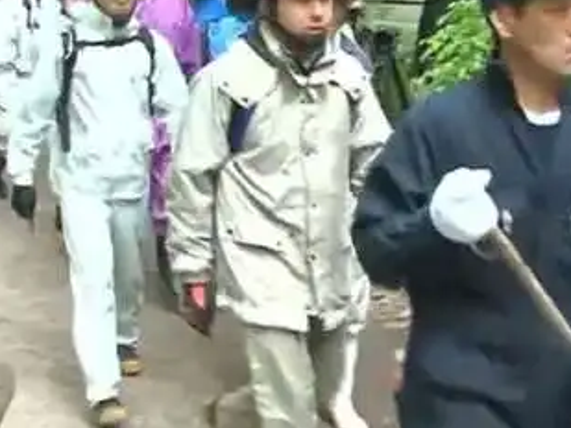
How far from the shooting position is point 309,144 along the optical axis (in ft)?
17.5

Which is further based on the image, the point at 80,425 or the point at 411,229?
the point at 80,425

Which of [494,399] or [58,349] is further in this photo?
[58,349]

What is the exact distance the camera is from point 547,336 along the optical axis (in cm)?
373

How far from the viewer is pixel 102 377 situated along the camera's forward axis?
6.65 meters

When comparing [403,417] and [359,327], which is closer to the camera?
[403,417]

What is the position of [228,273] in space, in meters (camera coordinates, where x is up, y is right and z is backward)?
(-0.20, -0.19, -5.30)

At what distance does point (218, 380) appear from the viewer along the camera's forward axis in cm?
743

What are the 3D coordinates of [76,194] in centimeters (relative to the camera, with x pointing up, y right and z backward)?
(8, -89, -676)

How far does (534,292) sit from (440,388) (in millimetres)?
370

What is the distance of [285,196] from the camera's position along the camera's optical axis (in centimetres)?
530

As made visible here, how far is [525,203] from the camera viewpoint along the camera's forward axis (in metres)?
3.74

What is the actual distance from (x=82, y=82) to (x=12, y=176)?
0.82 m

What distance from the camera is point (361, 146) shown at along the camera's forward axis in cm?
553

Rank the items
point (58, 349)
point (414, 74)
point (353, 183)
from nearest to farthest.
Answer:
point (353, 183), point (58, 349), point (414, 74)

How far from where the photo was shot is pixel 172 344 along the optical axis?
8.03 meters

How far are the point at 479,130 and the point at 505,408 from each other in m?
0.67

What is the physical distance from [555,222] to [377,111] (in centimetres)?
190

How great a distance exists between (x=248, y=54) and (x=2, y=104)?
670cm

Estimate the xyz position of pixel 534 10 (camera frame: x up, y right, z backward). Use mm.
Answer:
(491, 601, -3729)

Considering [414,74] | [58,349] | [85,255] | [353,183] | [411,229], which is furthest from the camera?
[414,74]

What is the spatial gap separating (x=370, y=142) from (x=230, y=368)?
237cm

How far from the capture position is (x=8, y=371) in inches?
216
